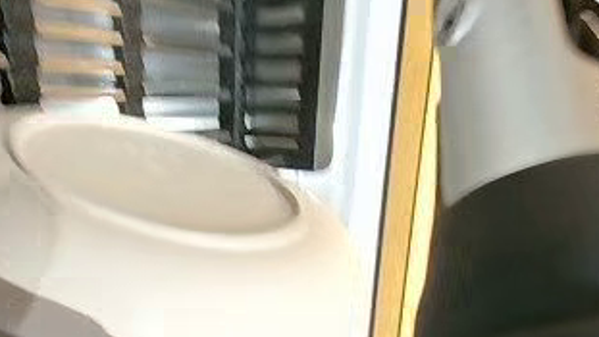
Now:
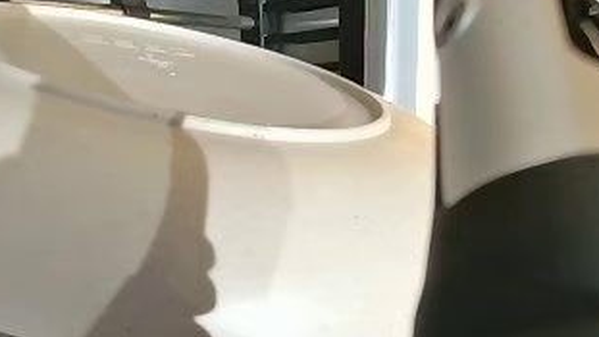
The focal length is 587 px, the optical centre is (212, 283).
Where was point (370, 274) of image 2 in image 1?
out of view
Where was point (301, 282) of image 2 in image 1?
out of view
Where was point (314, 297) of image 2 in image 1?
out of view
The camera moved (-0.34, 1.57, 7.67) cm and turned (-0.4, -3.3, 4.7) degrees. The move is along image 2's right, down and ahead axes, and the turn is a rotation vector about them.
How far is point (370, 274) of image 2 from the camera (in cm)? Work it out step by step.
Same point in image 1: out of view, so can't triangulate
Depth ~ 10.7 cm
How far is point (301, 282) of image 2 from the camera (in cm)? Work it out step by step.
Same point in image 1: out of view, so can't triangulate
Depth ~ 10.3 cm
